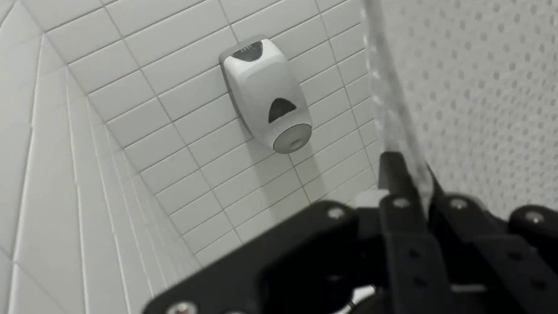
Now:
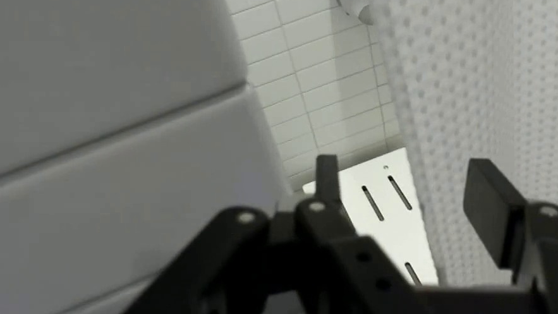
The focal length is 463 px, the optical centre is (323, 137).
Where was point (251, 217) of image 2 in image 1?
on the gripper
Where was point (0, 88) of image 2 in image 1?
out of view
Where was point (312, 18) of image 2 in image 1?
[229, 154]
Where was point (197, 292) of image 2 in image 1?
on the gripper
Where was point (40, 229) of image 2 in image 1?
out of view
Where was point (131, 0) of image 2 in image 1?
out of view
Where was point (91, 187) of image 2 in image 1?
out of view
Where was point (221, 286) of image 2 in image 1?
on the gripper
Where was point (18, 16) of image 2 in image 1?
out of view
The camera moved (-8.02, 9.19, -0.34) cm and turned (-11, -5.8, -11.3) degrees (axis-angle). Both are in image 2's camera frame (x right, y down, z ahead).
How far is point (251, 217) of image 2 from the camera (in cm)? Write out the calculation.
Same point in image 1: it moves with the camera, so can't triangulate
Estimated depth ≈ 11.7 cm
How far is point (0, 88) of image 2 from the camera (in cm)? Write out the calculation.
Same point in image 1: out of view, so can't triangulate
Estimated depth ≈ 15.1 cm
